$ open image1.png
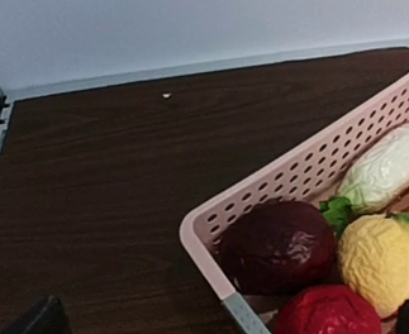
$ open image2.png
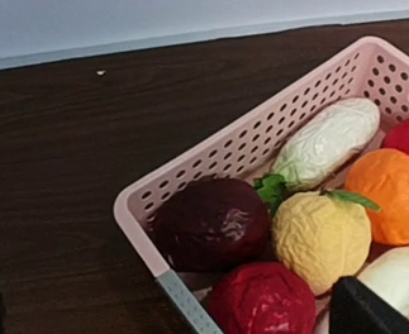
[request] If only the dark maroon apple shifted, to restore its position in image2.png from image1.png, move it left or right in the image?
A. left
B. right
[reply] A
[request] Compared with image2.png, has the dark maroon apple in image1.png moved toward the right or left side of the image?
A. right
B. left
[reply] A
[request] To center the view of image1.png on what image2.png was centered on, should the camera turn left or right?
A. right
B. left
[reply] A
